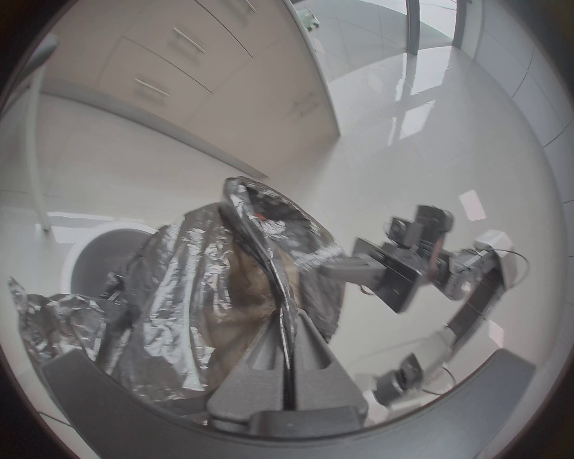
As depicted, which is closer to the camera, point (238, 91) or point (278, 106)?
point (238, 91)

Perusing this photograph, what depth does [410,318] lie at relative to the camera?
2.513 ft

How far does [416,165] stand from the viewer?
2.596 ft

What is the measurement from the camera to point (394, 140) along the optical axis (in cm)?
85.4

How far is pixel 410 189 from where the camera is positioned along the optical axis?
816 millimetres

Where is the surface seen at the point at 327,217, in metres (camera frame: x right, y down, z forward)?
(0.288, -0.085, 1.066)

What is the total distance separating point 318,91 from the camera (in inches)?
25.13

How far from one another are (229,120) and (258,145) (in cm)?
27.2

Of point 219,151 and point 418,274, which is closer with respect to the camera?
point 418,274

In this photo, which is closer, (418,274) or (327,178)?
(418,274)

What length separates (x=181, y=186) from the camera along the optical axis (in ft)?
1.963

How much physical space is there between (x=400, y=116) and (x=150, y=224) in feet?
5.237

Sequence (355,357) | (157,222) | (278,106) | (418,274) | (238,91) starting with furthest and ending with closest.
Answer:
(355,357) → (278,106) → (238,91) → (157,222) → (418,274)

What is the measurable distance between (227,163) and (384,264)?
3.692ft

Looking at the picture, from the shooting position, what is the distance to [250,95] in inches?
22.32

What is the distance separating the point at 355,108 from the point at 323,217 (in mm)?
931

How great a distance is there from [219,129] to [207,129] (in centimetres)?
6.2

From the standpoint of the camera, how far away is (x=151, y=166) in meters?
0.486

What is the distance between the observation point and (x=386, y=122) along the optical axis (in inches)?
34.31

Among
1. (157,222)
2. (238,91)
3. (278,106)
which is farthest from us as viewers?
(278,106)

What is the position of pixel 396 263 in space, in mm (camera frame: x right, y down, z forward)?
(115, 35, 139)

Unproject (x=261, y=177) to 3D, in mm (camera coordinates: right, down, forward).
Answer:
(-213, -458, 1306)

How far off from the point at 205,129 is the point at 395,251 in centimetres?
89.6
